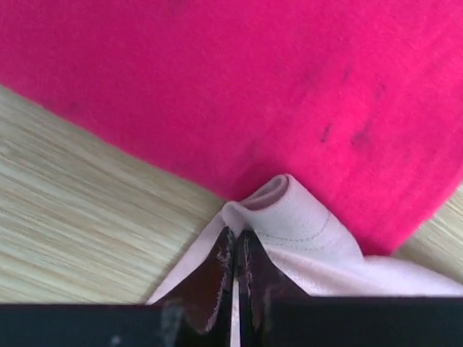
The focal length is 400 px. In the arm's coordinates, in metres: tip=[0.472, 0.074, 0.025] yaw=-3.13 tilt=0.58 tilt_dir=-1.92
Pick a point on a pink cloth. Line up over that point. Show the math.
Pink cloth: pixel (309, 245)
Going straight down, the gripper lands at: (238, 239)
Offset right in the image: about 0.025 m
Offset up in the image: about -0.001 m
Image right, in the arm's axes = (cos(yaw), sin(yaw)) = (cos(-3.13), sin(-3.13)) = (-1.000, -0.012)
Image up, in the arm's axes = (-sin(yaw), cos(yaw)) = (0.012, -1.000)
Move = offset right * image right + offset up * image up = 0.025 * (-1.000, -0.012) + (-0.001) * (0.012, -1.000) = (-0.025, 0.001) m
Target = tip + move = (0.472, 0.074) + (-0.025, 0.001) = (0.447, 0.075) m
Length of the move = sqrt((-0.025)^2 + 0.001^2) = 0.025 m
Lined up to begin with (within 0.02 m)? 0.025 >= 0.02, so no
